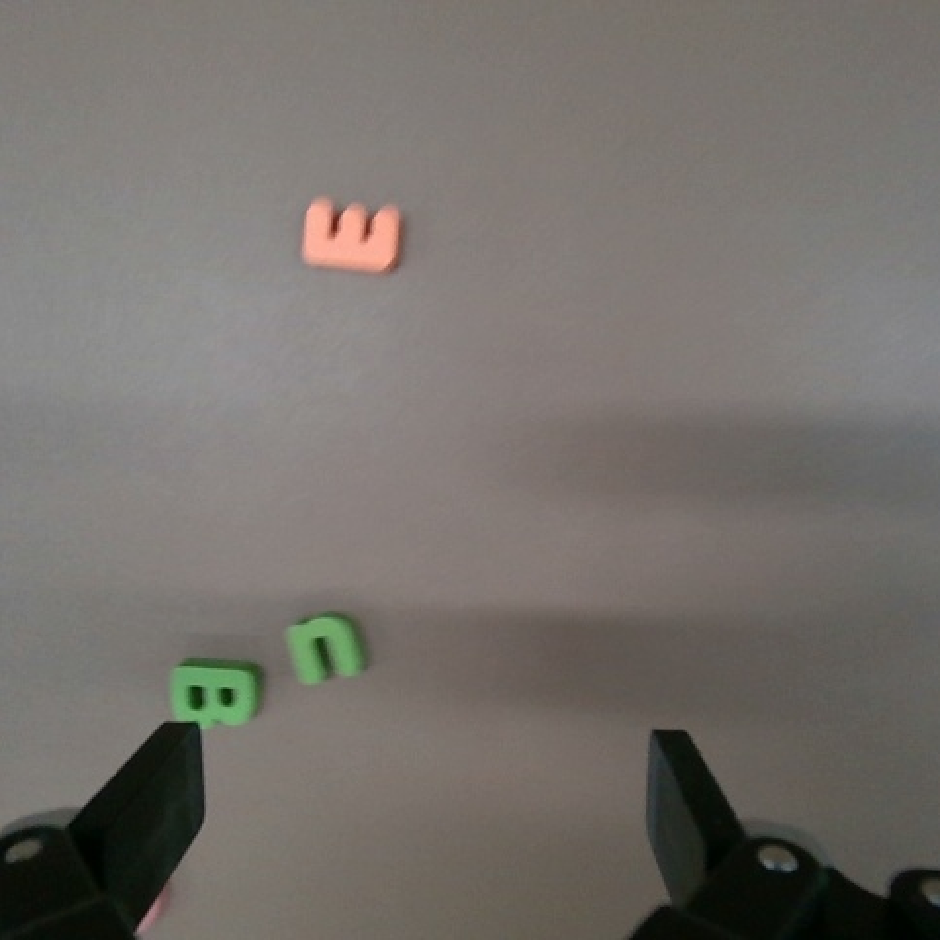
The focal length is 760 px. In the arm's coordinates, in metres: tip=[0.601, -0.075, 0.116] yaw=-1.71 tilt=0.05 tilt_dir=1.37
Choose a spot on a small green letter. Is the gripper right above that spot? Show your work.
Small green letter: at (214, 690)
Where the gripper would land: (464, 618)
Offset right in the picture ~ -0.094 m
Offset up in the picture ~ -0.025 m
Picture right, in the arm's axes = (cos(yaw), sin(yaw)) = (cos(-1.71), sin(-1.71)) = (-0.139, -0.990)
Picture up, in the arm's axes = (-sin(yaw), cos(yaw)) = (0.990, -0.139)
Move = offset right * picture right + offset up * picture up = -0.094 * (-0.139, -0.990) + (-0.025) * (0.990, -0.139) = (-0.012, 0.097) m
Target = tip + move = (0.601, -0.075) + (-0.012, 0.097) = (0.589, 0.022) m
Distance to move = sqrt((-0.012)**2 + 0.097**2) = 0.098 m
Lined up (within 0.02 m)? 0.098 >= 0.02, so no
